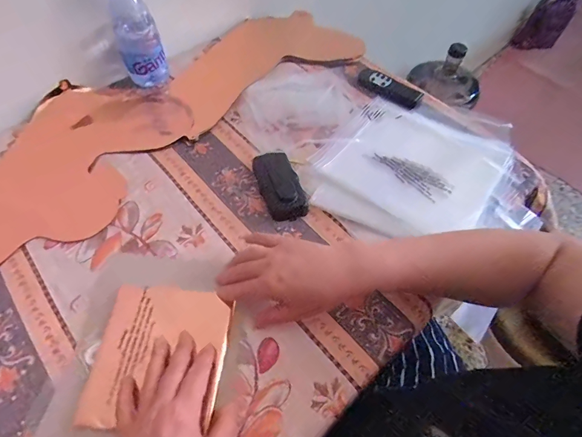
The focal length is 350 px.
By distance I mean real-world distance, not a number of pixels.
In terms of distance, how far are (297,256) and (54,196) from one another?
0.338 m

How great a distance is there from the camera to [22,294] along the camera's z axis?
38.3 centimetres

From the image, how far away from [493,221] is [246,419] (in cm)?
36.2

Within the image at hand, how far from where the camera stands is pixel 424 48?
1.149m

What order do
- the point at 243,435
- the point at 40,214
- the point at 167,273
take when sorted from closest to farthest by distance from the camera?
the point at 243,435 < the point at 167,273 < the point at 40,214

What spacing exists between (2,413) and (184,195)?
0.284 m

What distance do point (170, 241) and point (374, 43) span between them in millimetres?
1199

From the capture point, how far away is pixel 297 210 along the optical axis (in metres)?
0.447

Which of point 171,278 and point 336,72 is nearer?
point 171,278

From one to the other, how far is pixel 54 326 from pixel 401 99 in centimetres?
55.8

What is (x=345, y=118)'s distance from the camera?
21.11 inches

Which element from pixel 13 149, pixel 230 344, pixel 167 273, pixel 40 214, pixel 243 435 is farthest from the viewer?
pixel 13 149

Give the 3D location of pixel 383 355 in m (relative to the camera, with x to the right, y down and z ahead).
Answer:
(0.095, 0.142, 0.354)

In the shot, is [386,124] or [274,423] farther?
[386,124]

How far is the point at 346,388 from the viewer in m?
0.337

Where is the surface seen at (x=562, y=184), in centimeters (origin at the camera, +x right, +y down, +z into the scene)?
(107.6, -13.3, 136.7)

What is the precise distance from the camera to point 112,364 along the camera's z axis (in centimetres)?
33.9

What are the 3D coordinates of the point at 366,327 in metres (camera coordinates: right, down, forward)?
(0.082, 0.118, 0.370)

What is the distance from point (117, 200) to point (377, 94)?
16.69 inches

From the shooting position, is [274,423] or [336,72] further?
[336,72]

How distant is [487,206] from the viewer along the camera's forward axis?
1.430ft

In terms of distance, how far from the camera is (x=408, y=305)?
0.382m

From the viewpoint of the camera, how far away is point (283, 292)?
0.325 m
